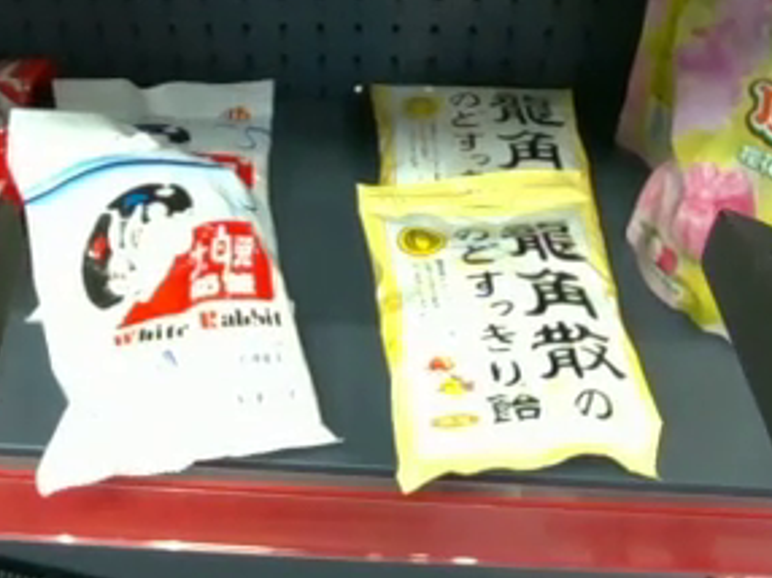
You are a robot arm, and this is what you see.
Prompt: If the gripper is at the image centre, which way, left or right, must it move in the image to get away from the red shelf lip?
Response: Left.

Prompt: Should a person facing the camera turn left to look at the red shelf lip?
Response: Yes.

